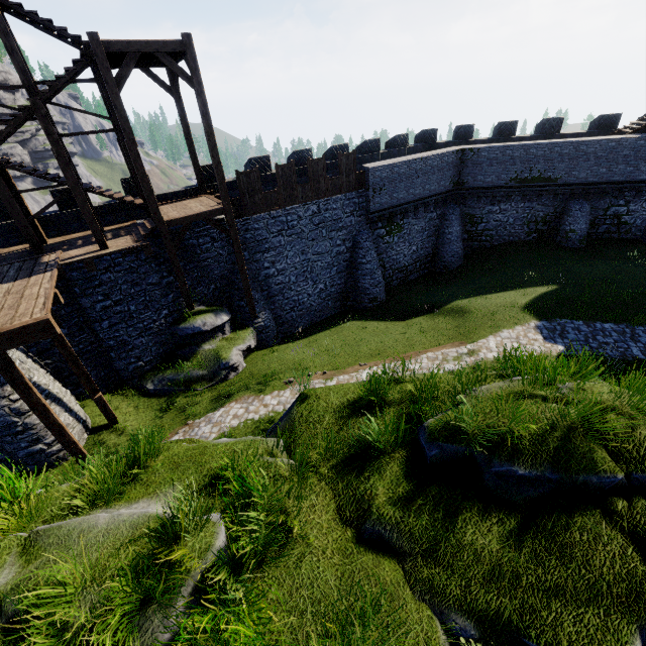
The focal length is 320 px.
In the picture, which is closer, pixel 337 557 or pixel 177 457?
pixel 337 557

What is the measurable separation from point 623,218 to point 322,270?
71.1ft

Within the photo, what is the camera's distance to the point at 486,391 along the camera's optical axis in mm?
6109

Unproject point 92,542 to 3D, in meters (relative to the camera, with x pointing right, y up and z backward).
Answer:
(-2.87, -2.73, -4.02)

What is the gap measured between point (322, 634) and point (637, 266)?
26.3 meters

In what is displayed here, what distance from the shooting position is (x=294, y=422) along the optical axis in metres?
6.55

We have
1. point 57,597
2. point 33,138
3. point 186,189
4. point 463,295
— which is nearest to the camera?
point 57,597

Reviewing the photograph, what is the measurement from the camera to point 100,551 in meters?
3.92

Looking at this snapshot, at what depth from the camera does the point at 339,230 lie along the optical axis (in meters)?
20.2

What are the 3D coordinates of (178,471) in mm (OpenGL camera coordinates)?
(-2442, -2510, -5445)

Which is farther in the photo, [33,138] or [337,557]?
[33,138]

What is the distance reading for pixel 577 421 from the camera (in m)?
4.71

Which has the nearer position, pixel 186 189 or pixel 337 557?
pixel 337 557

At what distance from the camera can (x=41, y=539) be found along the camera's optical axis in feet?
13.6

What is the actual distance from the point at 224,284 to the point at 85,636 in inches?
607

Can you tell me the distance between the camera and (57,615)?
123 inches

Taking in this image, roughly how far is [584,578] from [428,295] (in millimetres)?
19814

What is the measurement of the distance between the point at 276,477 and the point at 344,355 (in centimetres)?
1160

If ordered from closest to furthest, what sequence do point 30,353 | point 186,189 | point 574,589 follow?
point 574,589 < point 30,353 < point 186,189

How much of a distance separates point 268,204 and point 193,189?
461cm

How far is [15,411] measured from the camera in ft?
34.2

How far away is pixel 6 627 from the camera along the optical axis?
135 inches

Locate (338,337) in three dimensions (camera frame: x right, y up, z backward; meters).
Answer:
(0.94, -0.88, -19.31)
